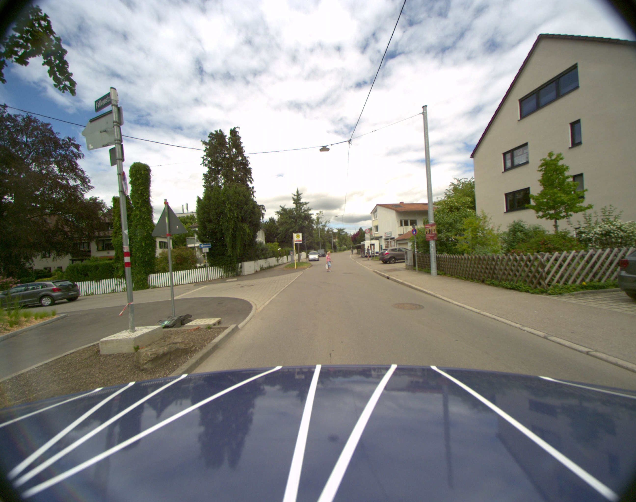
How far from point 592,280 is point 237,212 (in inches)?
726

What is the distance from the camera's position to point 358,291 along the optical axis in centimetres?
986

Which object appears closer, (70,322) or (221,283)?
(70,322)

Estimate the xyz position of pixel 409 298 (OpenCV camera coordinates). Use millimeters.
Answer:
(3211, 1625, 7975)

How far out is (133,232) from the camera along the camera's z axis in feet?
52.0

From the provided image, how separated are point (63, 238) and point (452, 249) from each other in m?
40.0

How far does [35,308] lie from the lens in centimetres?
1320

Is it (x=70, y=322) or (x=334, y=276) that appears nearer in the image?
(x=70, y=322)

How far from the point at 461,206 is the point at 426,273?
17.5 m

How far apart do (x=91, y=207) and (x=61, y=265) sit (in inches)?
844

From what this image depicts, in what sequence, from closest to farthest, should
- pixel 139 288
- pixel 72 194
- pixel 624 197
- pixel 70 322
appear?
pixel 70 322, pixel 624 197, pixel 139 288, pixel 72 194

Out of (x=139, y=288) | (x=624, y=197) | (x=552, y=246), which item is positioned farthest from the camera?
(x=139, y=288)

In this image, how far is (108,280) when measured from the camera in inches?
626

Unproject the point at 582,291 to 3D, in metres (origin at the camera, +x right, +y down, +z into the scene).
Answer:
(6.97, 1.00, 5.90)

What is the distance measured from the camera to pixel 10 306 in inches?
273

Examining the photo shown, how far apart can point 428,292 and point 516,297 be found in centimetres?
261

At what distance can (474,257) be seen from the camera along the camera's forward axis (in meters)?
9.31

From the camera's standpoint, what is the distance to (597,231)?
272 inches

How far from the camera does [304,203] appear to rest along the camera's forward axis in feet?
81.0

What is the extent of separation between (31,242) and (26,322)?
23429mm

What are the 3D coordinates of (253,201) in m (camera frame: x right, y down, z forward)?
(-5.77, -4.52, 19.49)

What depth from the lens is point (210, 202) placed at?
1677 centimetres
